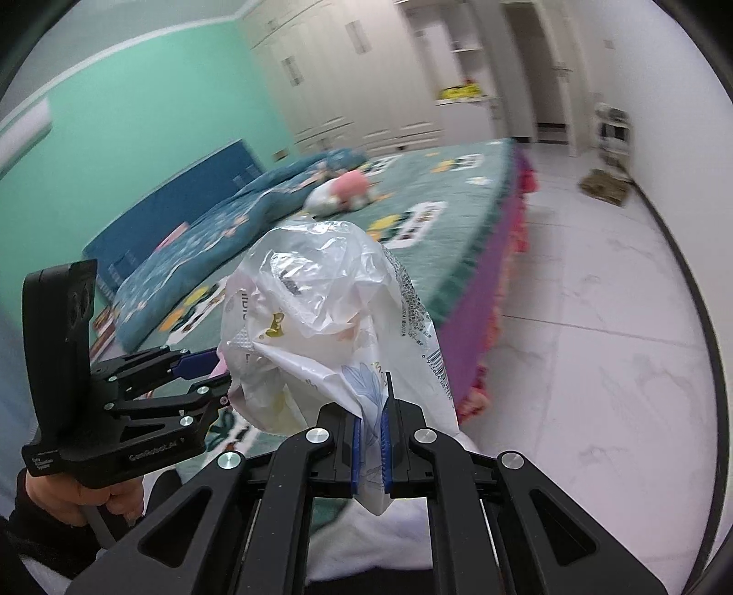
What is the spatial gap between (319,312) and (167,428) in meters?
0.09

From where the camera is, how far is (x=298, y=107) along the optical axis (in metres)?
2.27

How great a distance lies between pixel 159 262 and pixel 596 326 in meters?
2.11

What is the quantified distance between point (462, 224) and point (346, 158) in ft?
3.70

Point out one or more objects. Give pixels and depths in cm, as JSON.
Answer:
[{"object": "plush", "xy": [341, 190], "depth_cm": 88.5}, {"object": "crumpled bag", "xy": [330, 321], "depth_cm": 10.5}]

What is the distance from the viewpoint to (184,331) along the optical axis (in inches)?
28.43

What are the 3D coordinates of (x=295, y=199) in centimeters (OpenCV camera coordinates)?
(-32.7, -51.7, 122.3)

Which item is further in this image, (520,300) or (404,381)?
(520,300)

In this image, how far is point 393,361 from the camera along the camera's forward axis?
111 millimetres

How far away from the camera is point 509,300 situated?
3.447ft

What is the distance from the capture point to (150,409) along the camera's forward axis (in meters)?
0.10

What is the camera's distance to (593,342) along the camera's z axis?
2.509 ft

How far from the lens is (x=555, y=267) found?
3.570 feet

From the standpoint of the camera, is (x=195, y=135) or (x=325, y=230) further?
(x=195, y=135)

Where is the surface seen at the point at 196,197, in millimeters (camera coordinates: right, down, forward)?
(-1395, -929, 1899)

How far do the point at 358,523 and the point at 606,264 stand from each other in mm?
1442

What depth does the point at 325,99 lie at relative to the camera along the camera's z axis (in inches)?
82.01

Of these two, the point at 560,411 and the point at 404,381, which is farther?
the point at 560,411
